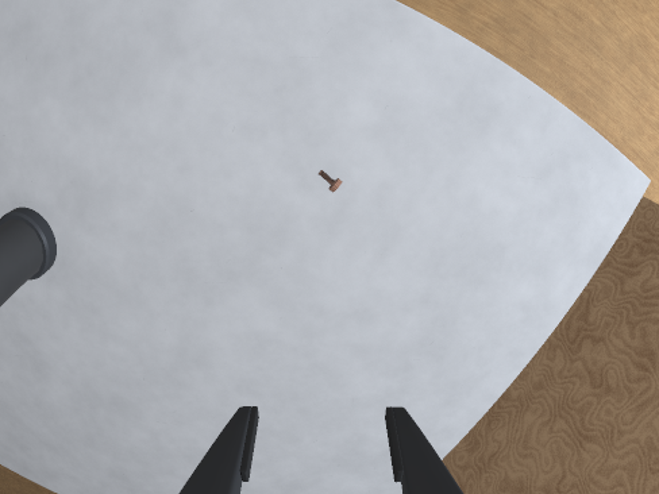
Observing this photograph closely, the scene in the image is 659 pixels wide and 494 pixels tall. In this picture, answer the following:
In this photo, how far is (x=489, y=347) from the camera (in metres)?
0.496

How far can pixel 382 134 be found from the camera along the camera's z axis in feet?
1.305

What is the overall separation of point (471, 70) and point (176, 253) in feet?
1.177

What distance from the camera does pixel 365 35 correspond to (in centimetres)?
36.1

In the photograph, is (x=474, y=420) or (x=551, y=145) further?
(x=474, y=420)

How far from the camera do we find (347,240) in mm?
440

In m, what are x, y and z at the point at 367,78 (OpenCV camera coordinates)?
(0.036, -0.158, 0.377)

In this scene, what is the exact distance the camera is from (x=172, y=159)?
1.324ft

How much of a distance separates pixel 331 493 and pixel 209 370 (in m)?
0.310

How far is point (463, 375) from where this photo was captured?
514mm

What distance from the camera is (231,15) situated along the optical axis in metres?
0.350

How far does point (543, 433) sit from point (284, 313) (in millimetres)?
494

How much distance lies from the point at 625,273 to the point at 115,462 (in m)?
0.914

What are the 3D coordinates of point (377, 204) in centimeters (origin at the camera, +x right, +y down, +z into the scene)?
(4.8, -4.3, 42.5)

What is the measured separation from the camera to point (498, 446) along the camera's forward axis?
692 millimetres
